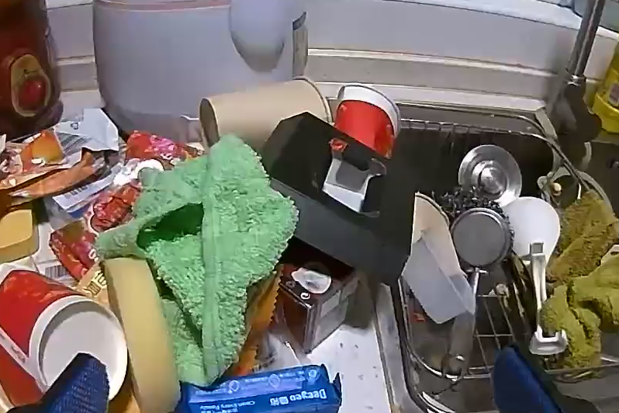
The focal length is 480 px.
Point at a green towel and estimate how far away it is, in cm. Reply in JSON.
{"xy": [211, 227], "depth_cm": 23.6}
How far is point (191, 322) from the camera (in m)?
0.227
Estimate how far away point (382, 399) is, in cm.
27.6
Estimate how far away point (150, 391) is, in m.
0.213
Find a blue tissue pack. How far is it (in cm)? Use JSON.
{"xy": [263, 407], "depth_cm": 22.7}
